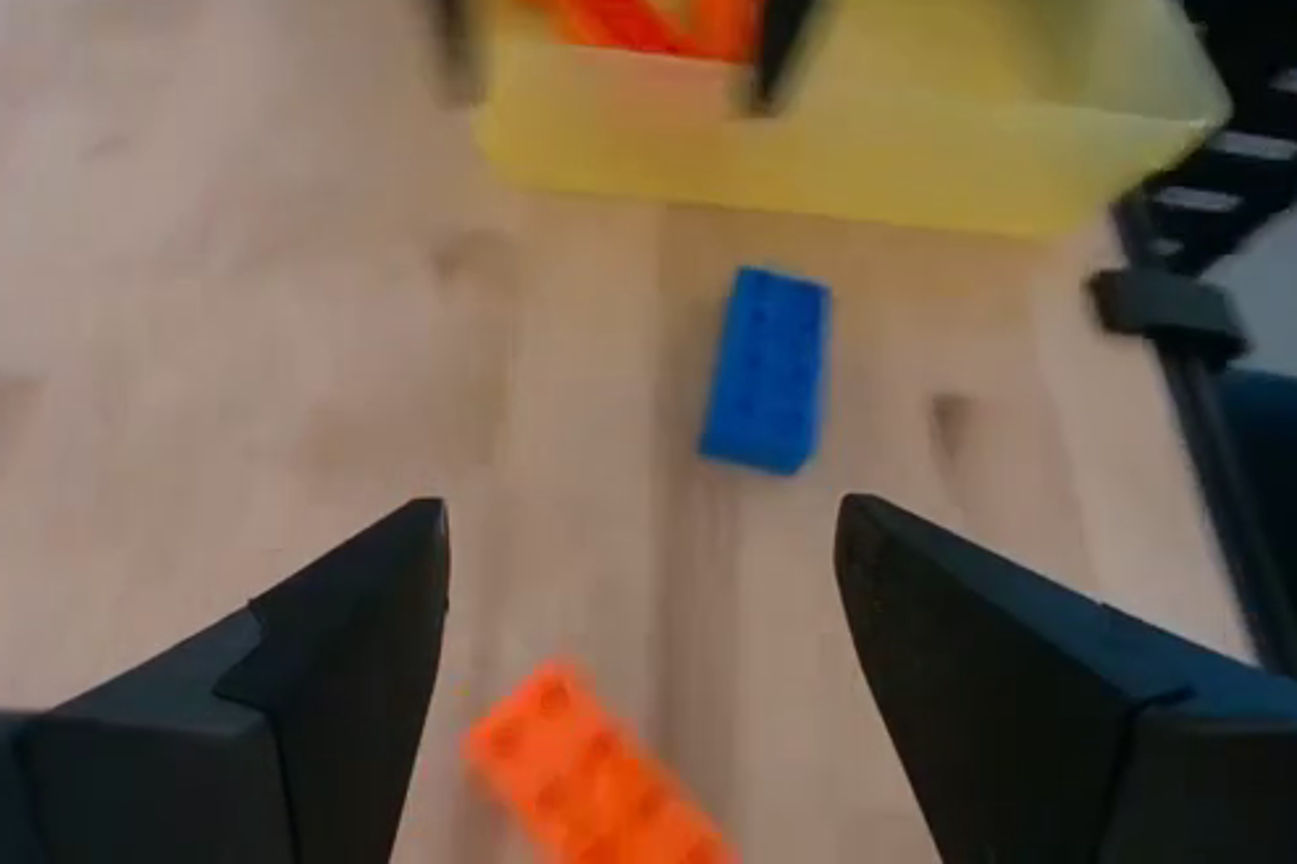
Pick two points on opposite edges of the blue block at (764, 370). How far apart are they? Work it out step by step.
True size ≈ 3.2 cm
Endpoints: (719, 361), (824, 382)
Size in pixels = √((824 − 719)² + (382 − 361)²) = 107 px
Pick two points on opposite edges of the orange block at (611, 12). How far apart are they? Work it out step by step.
True size ≈ 4.2 cm
Endpoints: (560, 6), (666, 20)
Size in pixels = √((666 − 560)² + (20 − 6)²) = 107 px
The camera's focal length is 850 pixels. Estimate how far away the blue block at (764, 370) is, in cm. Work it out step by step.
Depth = focal length × true size ÷ size in pixels = 850 × 3.2 ÷ 107 = 25.4 cm
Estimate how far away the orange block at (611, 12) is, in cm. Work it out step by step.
Depth = focal length × true size ÷ size in pixels = 850 × 4.2 ÷ 107 = 33.4 cm
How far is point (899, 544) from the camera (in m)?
0.088
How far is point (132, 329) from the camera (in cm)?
25.7
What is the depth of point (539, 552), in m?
0.239
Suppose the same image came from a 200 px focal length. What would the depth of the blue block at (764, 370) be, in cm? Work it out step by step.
Depth = focal length × true size ÷ size in pixels = 200 × 3.2 ÷ 107 = 6.0 cm
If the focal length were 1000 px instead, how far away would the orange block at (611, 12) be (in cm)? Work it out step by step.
Depth = focal length × true size ÷ size in pixels = 1000 × 4.2 ÷ 107 = 39.3 cm
